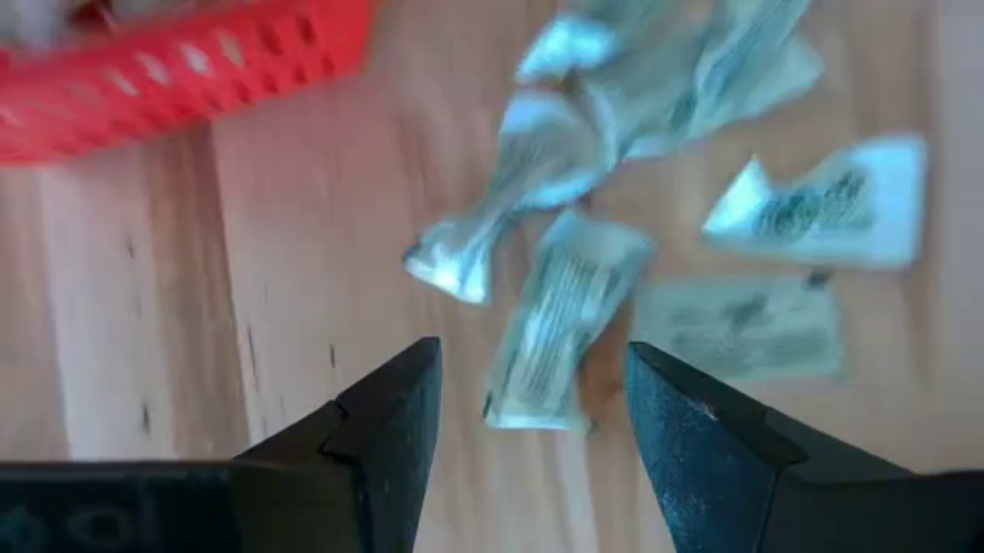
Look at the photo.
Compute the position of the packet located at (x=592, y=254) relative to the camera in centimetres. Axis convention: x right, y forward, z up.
[2.7, 13.8, 0.7]
